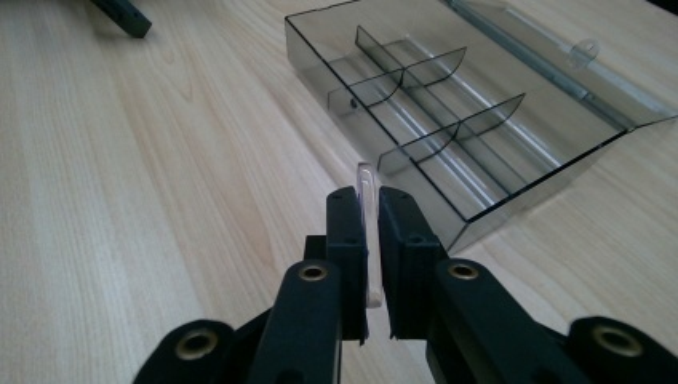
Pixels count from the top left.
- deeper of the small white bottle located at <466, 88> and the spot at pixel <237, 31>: Not in the image.
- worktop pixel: <120, 160>
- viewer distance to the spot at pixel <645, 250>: 20 cm.
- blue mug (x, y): No blue mug in view.
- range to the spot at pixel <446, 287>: 6 cm.
